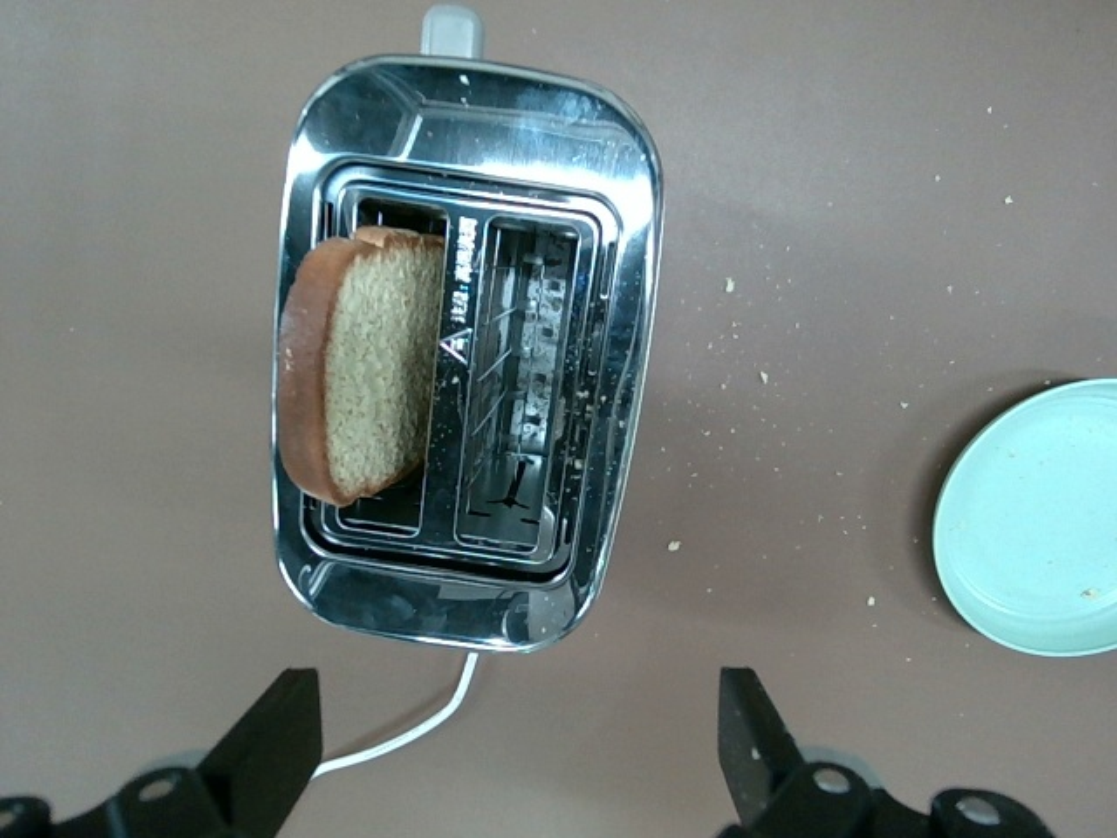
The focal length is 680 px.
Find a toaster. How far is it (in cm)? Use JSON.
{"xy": [529, 166], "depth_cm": 25.3}
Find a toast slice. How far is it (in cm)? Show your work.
Pixel: (358, 322)
Opposite edges: (340, 505), (369, 227)
Apparent span = sqrt((369 - 340)^2 + (505 - 227)^2) = 280 px
Physical span: about 10.6 cm
Distance = focal length * physical span / apparent span = 680 * 10.6 / 280 = 25.7 cm
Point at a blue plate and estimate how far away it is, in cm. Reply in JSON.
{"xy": [1025, 515], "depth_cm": 46.7}
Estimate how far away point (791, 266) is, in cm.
43.6
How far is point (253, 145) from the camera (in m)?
0.429
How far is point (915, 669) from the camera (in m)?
0.503
